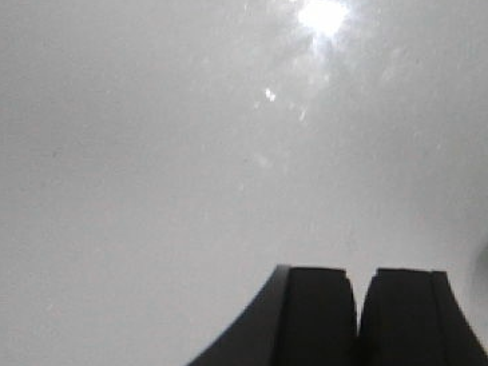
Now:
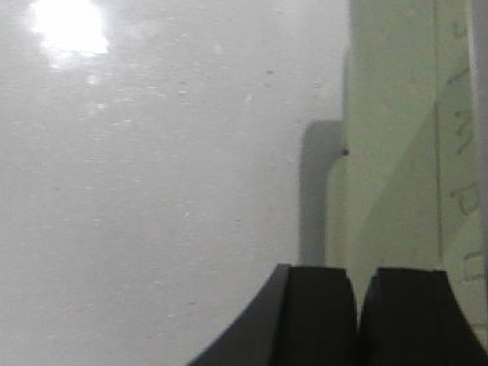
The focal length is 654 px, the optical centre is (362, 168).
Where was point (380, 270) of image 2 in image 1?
on the gripper
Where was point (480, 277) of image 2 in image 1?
out of view
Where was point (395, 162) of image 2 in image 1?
out of view
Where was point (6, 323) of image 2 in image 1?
[383, 156]
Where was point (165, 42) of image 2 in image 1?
out of view
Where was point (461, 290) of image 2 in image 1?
out of view
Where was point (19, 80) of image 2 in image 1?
out of view
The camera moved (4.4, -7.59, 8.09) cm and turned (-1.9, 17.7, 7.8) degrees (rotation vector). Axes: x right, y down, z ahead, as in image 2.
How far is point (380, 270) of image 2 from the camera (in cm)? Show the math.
In image 1: it moves with the camera, so can't triangulate
Depth by eye ≈ 11.4 cm
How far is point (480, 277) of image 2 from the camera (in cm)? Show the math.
In image 1: out of view, so can't triangulate
Depth by eye ≈ 15.0 cm
